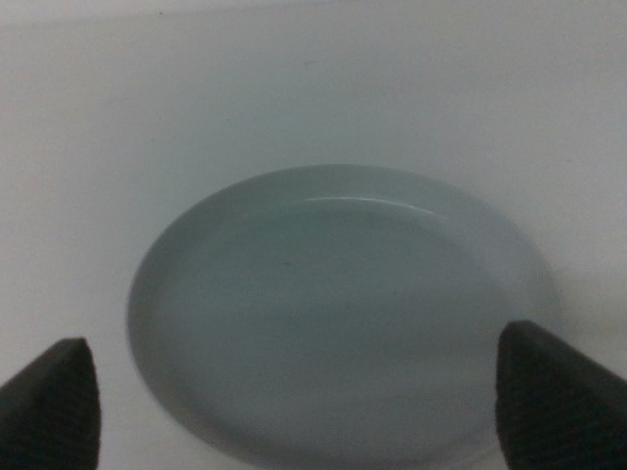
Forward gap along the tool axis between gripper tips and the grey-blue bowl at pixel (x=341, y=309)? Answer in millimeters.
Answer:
168 millimeters
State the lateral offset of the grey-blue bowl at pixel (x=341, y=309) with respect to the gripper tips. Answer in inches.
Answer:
right 1.0 inches
